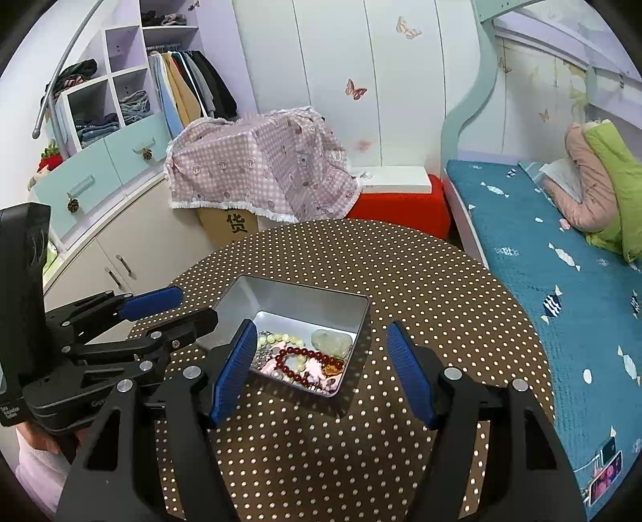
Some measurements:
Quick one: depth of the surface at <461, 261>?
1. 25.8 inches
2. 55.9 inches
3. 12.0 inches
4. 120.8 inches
3
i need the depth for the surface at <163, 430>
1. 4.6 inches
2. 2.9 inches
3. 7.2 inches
3
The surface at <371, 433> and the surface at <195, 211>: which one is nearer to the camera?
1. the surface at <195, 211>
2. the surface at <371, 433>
2
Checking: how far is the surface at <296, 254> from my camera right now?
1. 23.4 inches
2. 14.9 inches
2
